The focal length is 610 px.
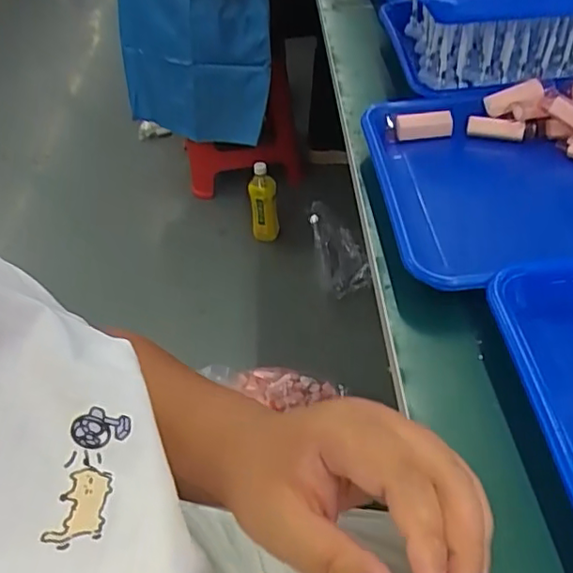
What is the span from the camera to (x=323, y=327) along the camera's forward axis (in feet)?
5.487

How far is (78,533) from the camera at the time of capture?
0.260 m

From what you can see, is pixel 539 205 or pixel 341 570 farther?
pixel 539 205

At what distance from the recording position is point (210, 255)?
180.0cm

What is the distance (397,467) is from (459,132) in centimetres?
40.1

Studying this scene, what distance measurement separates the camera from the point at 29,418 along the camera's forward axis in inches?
10.80

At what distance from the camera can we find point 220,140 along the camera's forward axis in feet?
5.155

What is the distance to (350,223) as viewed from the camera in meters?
1.405

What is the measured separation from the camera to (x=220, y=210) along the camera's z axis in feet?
5.525

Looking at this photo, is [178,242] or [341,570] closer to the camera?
[341,570]

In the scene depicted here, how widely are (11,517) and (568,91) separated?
0.533m

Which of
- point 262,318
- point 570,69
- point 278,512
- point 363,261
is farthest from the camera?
point 262,318

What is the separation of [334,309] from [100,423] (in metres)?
1.327

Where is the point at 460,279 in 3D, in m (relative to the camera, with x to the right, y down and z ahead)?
(0.115, -0.005, 0.403)

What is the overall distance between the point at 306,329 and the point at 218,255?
1.100 feet

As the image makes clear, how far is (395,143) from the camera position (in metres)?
0.563

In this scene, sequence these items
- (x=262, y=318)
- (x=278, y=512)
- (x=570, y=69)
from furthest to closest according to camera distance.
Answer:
(x=262, y=318) > (x=570, y=69) > (x=278, y=512)

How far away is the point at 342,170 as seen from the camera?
174.8 centimetres

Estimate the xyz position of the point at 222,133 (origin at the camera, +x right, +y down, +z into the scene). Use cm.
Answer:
(-16.2, -38.5, 154.7)

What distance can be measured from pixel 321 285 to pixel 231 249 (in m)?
0.312

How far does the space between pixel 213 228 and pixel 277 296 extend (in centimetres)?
26.4

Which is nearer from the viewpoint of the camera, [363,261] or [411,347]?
[411,347]

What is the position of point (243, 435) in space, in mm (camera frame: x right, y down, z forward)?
(-22, 77, 317)
